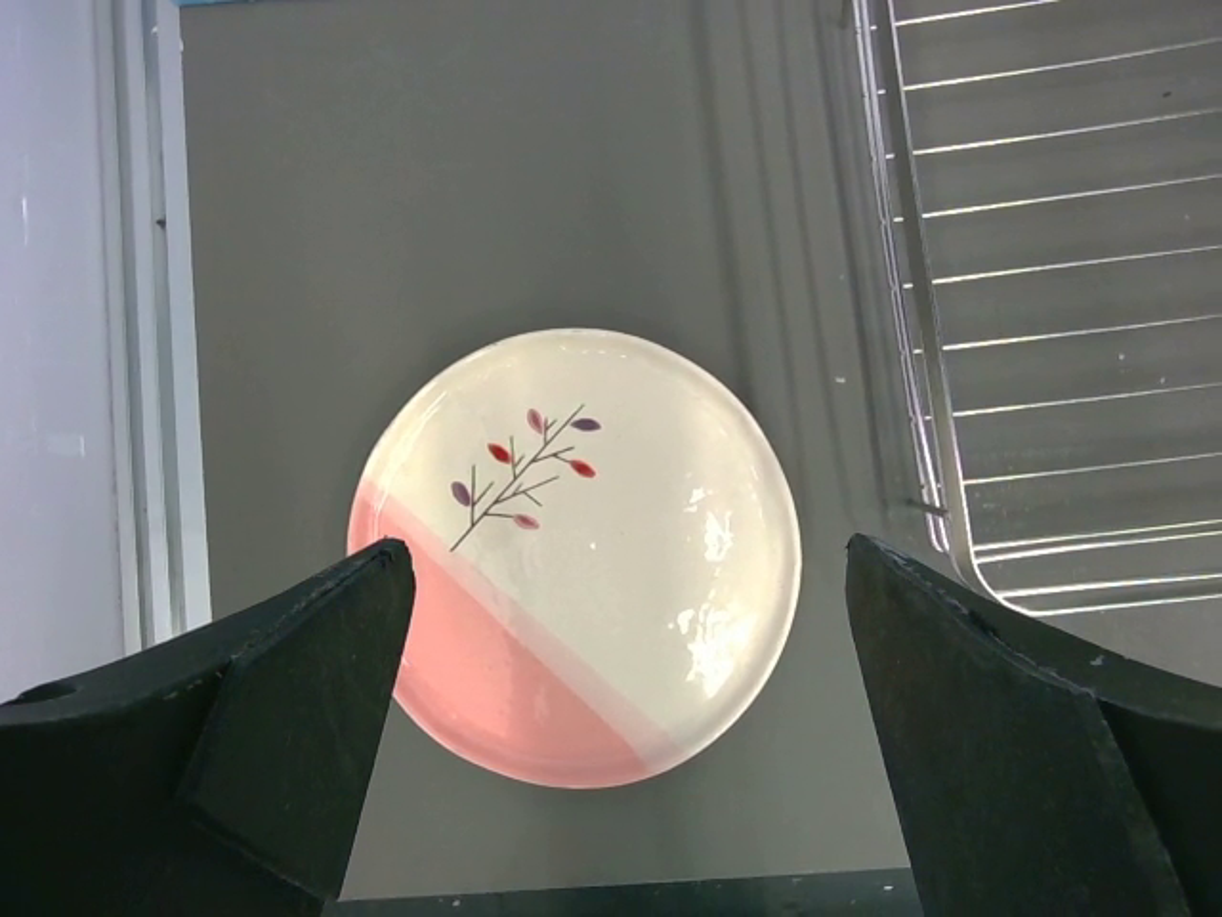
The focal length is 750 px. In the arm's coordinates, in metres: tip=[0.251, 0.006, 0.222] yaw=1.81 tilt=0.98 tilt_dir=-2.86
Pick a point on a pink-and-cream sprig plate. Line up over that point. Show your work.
Pink-and-cream sprig plate: at (573, 554)
Where the gripper would land: (656, 547)
Gap right in the picture ≈ -0.039 m
Gap up in the picture ≈ -0.004 m
Picture right, in the arm's axes = (cos(yaw), sin(yaw)) = (cos(1.81), sin(1.81)) = (-0.237, 0.972)
Picture up, in the arm's axes = (-sin(yaw), cos(yaw)) = (-0.972, -0.237)
Move = gap right × picture right + gap up × picture up = -0.039 × (-0.237, 0.972) + (-0.004) × (-0.972, -0.237) = (0.013, -0.037) m
Goal = tip + move = (0.251, 0.006) + (0.013, -0.037) = (0.264, -0.031) m
Length of the move = √(0.013² + (-0.037)²) = 0.039 m
Lined up to begin with (within 0.02 m)? 0.039 ≥ 0.02, so no
